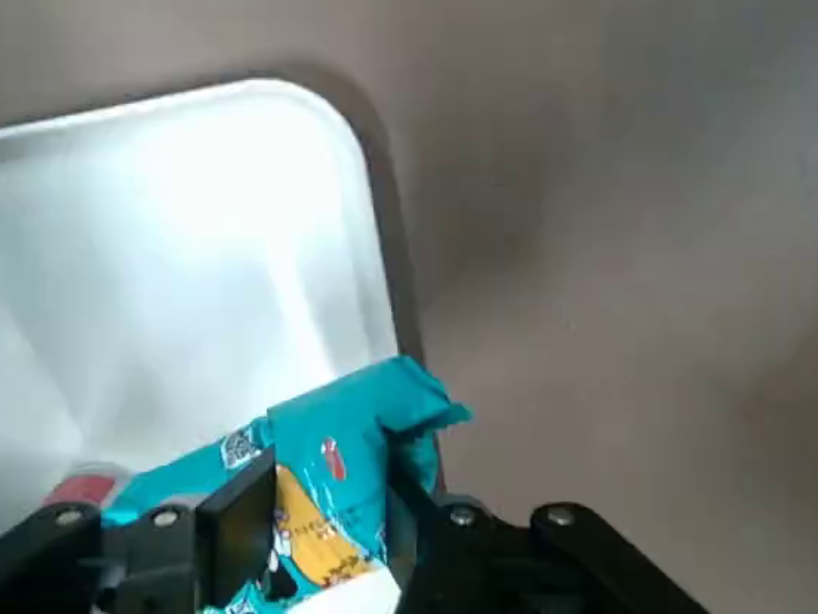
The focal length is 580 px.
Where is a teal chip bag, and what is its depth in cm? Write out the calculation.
Location: (329, 435)
Endpoints: (263, 417), (344, 581)
Span in the image = sqrt((344 - 263)^2 + (581 - 417)^2) = 183 px
Actual span ≈ 4.4 cm
Depth = focal length * actual span / span in the image = 580 * 4.4 / 183 = 13.9 cm
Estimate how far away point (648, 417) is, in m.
0.233
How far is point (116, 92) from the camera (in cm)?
20.7
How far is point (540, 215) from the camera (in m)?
0.210
